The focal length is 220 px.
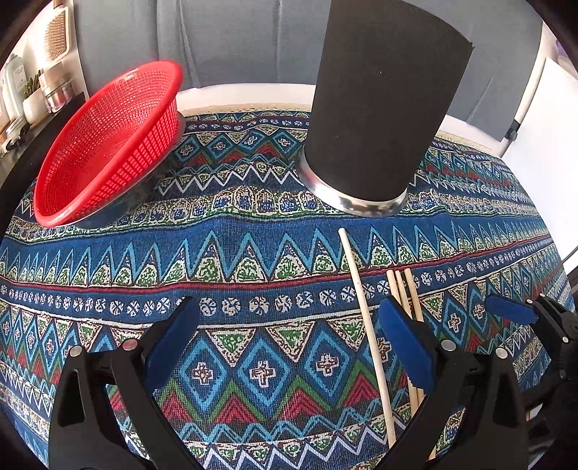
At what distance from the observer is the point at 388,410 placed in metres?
0.094

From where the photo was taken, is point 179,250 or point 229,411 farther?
point 179,250

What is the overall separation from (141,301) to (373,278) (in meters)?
0.161

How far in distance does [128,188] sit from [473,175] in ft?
1.437

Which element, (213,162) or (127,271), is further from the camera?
(213,162)

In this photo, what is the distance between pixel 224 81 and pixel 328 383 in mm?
440

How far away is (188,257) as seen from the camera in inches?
5.46

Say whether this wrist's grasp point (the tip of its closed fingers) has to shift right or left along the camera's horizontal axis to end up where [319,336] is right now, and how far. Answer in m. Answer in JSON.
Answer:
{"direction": "right", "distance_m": 0.019}

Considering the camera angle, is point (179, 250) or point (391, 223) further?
point (391, 223)

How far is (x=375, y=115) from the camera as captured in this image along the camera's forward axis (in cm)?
11.8

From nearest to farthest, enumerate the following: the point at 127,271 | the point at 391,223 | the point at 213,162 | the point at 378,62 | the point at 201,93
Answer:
1. the point at 378,62
2. the point at 127,271
3. the point at 391,223
4. the point at 213,162
5. the point at 201,93

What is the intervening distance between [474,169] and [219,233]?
0.413 meters

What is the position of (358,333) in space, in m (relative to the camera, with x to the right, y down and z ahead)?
(0.044, 0.061, 0.125)

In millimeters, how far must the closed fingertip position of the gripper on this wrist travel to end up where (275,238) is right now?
44

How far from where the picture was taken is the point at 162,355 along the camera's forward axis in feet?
0.222

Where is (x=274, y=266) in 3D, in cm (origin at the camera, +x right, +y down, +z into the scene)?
(-0.9, 2.0, 14.6)

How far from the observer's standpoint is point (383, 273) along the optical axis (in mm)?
151

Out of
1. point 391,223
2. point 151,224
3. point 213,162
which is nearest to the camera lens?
point 151,224

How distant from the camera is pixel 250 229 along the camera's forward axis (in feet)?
0.521

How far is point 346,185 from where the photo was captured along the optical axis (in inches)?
6.66

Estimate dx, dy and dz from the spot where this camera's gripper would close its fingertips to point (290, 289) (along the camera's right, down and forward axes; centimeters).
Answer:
(0.2, -0.1, 0.7)

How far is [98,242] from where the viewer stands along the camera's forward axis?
0.137 m

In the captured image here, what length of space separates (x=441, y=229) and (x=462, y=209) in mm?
69

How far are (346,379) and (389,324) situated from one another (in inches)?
1.77

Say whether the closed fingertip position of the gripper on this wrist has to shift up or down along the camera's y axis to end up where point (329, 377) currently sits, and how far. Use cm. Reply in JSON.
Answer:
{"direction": "down", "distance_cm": 4.7}

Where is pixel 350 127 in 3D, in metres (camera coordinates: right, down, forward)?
(0.042, -0.073, 0.134)

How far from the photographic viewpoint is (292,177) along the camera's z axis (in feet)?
0.645
